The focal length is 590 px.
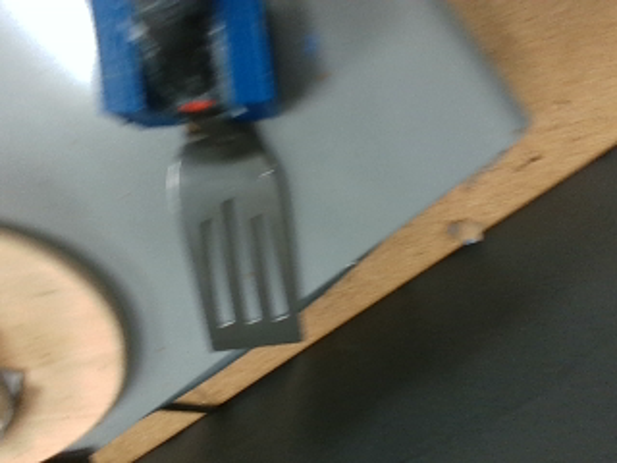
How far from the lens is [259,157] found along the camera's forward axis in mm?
221

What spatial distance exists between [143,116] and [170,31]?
0.03 m

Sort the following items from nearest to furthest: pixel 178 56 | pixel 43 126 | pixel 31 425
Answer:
pixel 178 56, pixel 43 126, pixel 31 425

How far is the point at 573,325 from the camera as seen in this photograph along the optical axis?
1.174 ft

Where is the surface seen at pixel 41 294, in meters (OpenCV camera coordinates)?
(-0.105, 0.025, 0.226)

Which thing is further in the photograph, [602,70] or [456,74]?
[602,70]

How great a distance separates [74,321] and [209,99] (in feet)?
0.36

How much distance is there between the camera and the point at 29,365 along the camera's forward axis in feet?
0.78

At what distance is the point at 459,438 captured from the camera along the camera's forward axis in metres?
0.35

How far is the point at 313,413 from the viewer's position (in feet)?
1.48

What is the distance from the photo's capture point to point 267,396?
1.696ft

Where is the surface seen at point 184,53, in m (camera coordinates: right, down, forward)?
(-0.038, -0.050, 0.170)

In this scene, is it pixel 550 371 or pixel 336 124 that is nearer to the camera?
pixel 336 124

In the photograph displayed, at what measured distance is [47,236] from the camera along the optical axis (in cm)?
23.4

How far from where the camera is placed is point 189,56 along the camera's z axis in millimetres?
171

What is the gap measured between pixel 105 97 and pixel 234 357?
14.1 centimetres

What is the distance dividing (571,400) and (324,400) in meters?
0.19

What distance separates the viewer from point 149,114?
17.7 cm

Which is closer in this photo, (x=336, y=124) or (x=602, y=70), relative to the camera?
(x=336, y=124)

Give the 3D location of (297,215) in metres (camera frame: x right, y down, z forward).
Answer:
(-0.008, -0.006, 0.236)

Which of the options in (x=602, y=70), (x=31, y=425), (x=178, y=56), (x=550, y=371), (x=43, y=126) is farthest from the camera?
(x=602, y=70)

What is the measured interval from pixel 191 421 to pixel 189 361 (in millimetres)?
332
